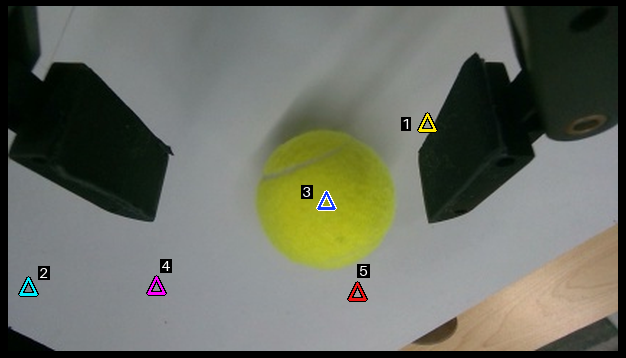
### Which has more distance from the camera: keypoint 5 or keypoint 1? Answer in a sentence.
My answer is keypoint 5.

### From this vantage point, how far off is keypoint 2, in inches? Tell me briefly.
Looks like 10.0 in.

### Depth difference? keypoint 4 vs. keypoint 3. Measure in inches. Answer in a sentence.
It's 4.5 in deeper.

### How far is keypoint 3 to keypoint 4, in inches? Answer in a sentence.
It's about 7.3 in.

